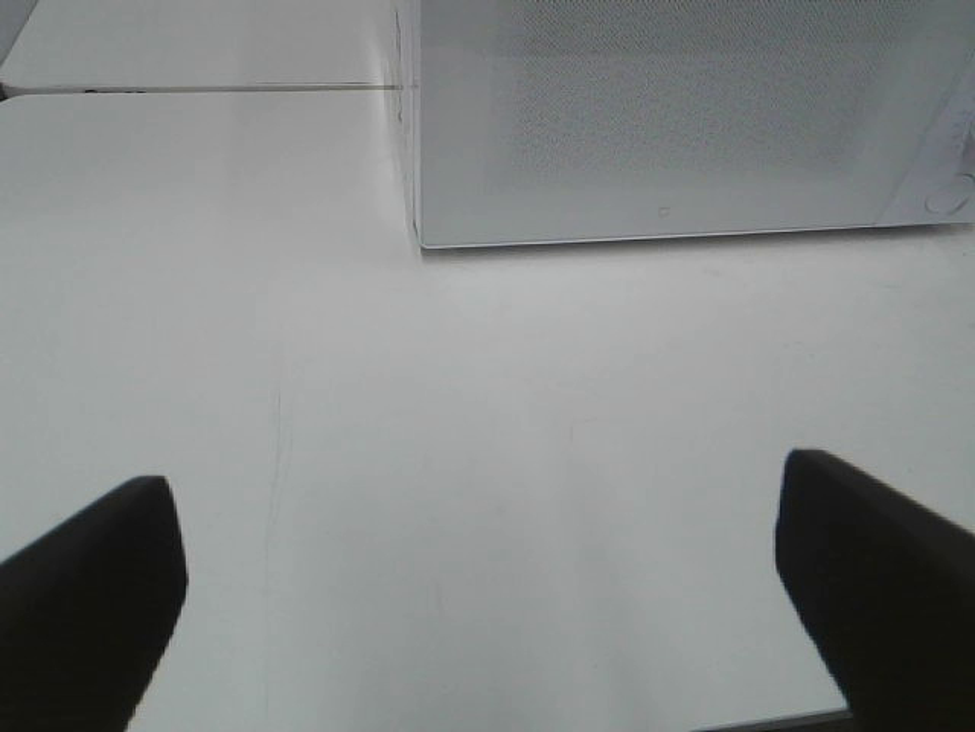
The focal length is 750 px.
1. find the forward offset of the microwave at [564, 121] from the fingertips along the gripper's pointing direction
Report lengths in inches. Format: JSON
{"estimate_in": 14.9}
2. How big a vertical shift, in the gripper's frame, aims the gripper at the microwave (inches)? Format: JSON Positive means up.
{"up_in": 1.2}
3. Is the microwave located on the left relative to the gripper in this image? Format: JSON
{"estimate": false}
